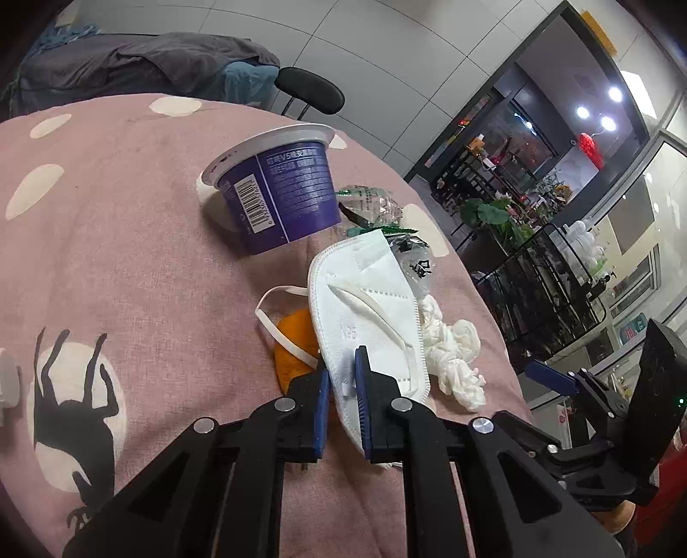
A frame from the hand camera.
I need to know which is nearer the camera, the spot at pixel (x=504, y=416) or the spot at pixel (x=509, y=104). spot at pixel (x=504, y=416)
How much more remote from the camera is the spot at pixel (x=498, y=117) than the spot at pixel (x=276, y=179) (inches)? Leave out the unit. 113.3
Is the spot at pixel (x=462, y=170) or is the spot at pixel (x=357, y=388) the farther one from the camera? spot at pixel (x=462, y=170)
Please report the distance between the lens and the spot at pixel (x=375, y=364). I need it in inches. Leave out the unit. 5.2
